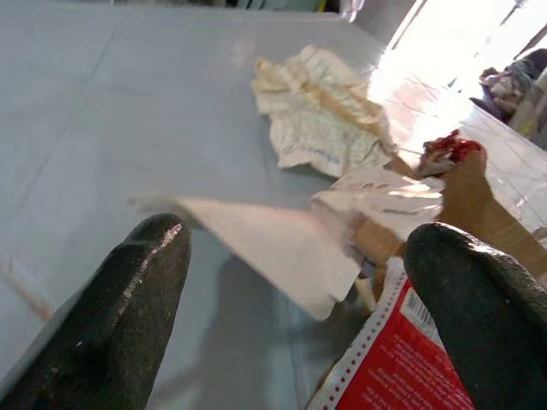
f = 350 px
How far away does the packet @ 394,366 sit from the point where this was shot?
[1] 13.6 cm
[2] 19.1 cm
1
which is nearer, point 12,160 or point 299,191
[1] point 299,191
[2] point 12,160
2
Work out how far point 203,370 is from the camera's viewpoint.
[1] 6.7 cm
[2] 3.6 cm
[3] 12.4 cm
3
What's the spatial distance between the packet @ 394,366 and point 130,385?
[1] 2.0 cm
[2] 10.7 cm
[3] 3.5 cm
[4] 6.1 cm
2
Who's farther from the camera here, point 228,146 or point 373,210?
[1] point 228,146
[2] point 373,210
1
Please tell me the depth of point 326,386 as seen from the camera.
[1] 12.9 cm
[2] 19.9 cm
1
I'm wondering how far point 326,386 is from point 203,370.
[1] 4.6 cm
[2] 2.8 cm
1
